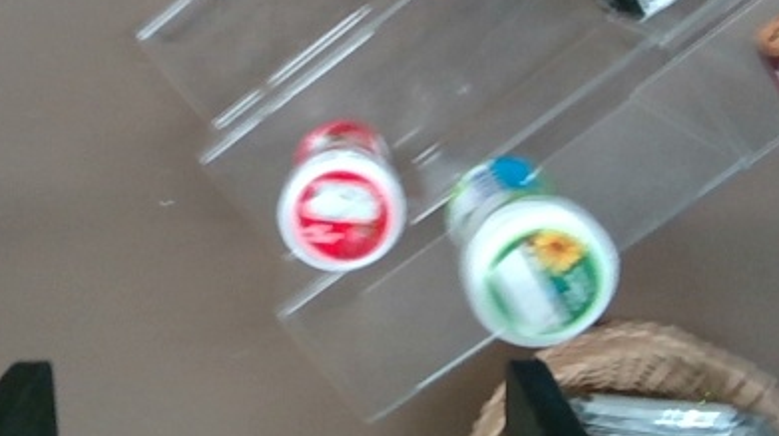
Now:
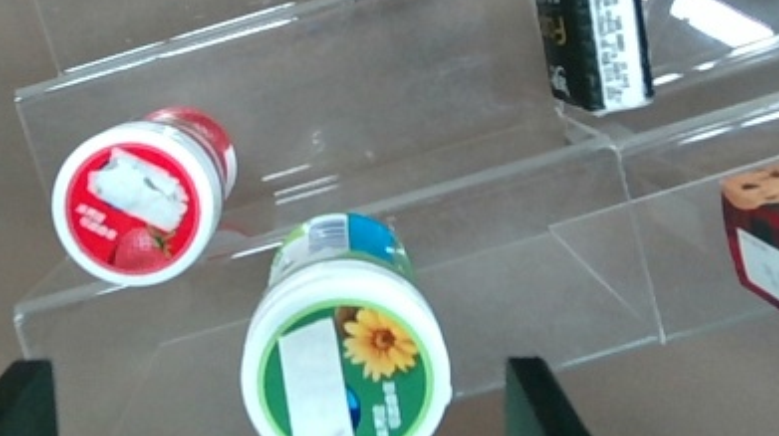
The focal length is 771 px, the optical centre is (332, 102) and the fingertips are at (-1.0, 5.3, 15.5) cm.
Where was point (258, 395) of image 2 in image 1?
[489, 310]
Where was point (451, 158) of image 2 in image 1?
[541, 83]
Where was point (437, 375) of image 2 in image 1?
[598, 257]
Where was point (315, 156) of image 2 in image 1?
[436, 119]
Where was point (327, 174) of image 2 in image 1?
[451, 129]
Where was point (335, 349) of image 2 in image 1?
[526, 265]
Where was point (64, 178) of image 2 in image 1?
[286, 214]
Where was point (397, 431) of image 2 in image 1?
[585, 301]
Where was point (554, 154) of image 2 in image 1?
[621, 61]
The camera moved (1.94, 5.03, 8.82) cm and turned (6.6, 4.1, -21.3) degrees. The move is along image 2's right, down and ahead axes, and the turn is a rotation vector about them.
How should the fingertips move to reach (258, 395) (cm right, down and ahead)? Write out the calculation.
Same point in image 1: (489, 310)
Lens distortion: small
Without the rotation = (489, 310) rotated by (-6.6, -4.1, 21.3) degrees = (333, 439)
Parallax in x = 333 - 258 = 75 px
Pixels from centre = 333 - 332 = 1 px
Depth = (focal length · move right - pixels from centre · move ahead) / parallax = (771 · 1.94 - 1 · 8.82) / 75 = (1495.74 - 8.82) / 75 = 1486.92 / 75 = 19.8 cm
Right of the camera = (x - centre x) · depth / focal length = (258 - 332) · 19.8 / 771 = -1.9 cm
Down from the camera = (y - centre y) · depth / focal length = (395 - 102) · 19.8 / 771 = 7.5 cm
From the fingertips = (right, down, depth) - fingertips = (-1.9, 7.5, 19.8) - (-1.0, 5.3, 15.5) = (-0.9, 2.2, 4.3) cm
Between the fingers? no
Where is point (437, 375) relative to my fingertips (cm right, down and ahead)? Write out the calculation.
Same point in image 1: (598, 257)
Lens distortion: small
Without the rotation = (598, 257) rotated by (-6.6, -4.1, 21.3) degrees = (456, 425)
Parallax in y = 425 - 375 = 50 px
Pixels from centre = 425 - 102 = 323 px
Depth = (focal length · move down - pixels from centre · move ahead) / parallax = (771 · 5.03 - 323 · 8.82) / 50 = (3878.13 - 2848.86) / 50 = 1029.27 / 50 = 20.6 cm
Right of the camera = (x - centre x) · depth / focal length = (437 - 332) · 20.6 / 771 = 2.8 cm
Down from the camera = (y - centre y) · depth / focal length = (375 - 102) · 20.6 / 771 = 7.3 cm
From the fingertips = (right, down, depth) - fingertips = (2.8, 7.3, 20.6) - (-1.0, 5.3, 15.5) = (3.8, 2.0, 5.1) cm
Between the fingers? no
